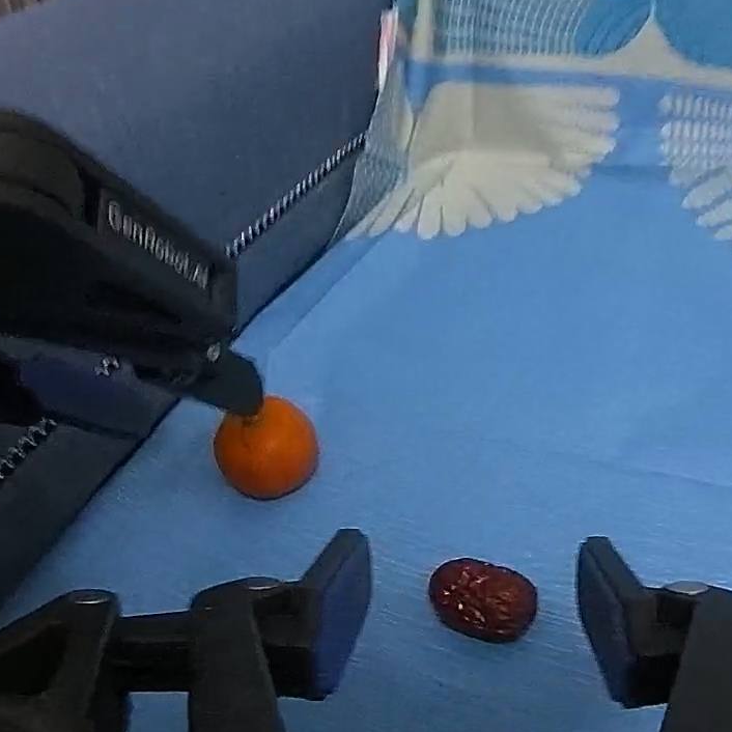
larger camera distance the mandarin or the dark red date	The mandarin.
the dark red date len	35 mm.
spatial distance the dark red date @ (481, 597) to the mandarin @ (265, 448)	99 mm.
